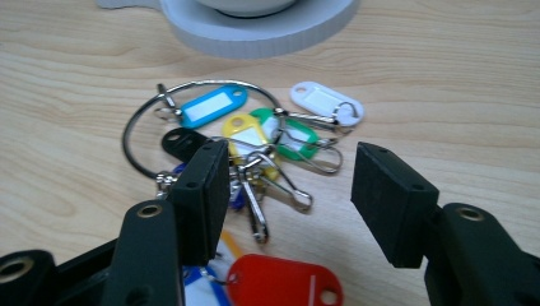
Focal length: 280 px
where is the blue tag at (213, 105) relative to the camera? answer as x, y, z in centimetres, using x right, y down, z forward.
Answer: [-3.5, -3.0, 17.5]
